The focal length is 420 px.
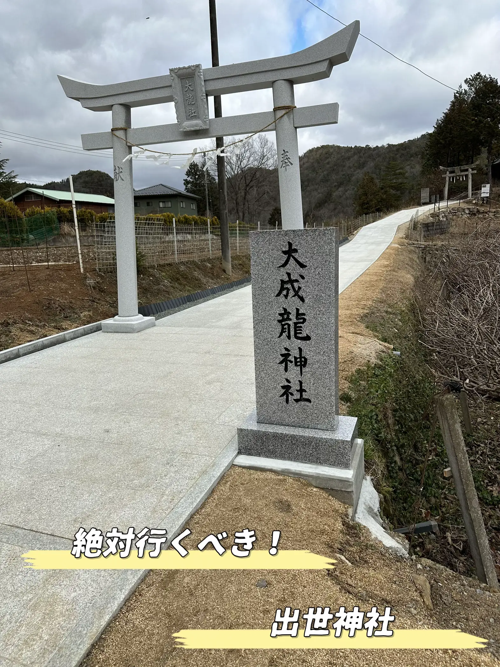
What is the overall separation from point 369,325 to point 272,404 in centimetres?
493

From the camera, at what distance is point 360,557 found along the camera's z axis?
7.74 feet

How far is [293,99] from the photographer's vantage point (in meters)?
6.53

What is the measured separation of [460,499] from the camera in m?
2.82

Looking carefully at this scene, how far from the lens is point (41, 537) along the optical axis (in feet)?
7.98

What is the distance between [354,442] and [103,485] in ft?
6.03

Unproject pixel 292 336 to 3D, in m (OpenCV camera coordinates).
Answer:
(0.31, 0.02, 3.05)

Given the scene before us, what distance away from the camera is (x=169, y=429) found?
3.80 meters

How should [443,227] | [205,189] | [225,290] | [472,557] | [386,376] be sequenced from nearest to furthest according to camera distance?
[472,557] < [386,376] < [225,290] < [443,227] < [205,189]

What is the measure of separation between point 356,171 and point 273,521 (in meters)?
73.5

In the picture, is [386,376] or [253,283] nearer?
[253,283]

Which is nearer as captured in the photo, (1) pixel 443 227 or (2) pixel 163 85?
(2) pixel 163 85

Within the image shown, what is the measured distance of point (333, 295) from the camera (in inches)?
115

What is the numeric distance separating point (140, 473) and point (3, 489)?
930mm

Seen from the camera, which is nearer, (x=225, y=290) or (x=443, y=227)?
(x=225, y=290)

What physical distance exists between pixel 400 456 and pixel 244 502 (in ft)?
8.24

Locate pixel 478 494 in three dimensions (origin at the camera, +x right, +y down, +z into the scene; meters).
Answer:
(2.57, 1.81, 4.75)

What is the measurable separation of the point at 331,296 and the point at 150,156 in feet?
18.9

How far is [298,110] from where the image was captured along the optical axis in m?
6.49

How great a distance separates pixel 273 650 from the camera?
5.74ft

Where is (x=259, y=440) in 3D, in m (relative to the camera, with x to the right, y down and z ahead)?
(0.07, 0.80, 3.17)

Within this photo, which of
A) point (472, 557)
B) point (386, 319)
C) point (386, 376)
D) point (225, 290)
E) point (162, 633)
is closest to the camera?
point (162, 633)

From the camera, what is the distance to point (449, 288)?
34.6 ft
